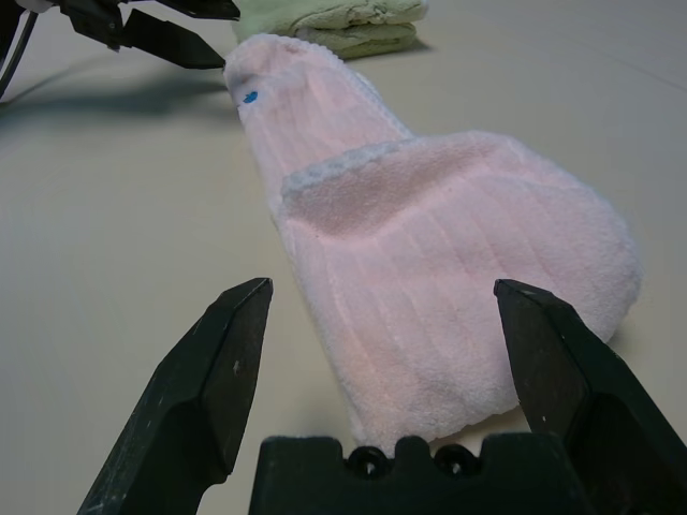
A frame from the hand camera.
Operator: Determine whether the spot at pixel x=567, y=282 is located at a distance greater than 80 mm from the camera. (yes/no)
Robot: Yes.
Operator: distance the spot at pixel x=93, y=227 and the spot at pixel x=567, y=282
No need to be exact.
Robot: Roughly 238 mm in a straight line.
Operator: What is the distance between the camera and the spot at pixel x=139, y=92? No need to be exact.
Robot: Estimated at 355 mm.
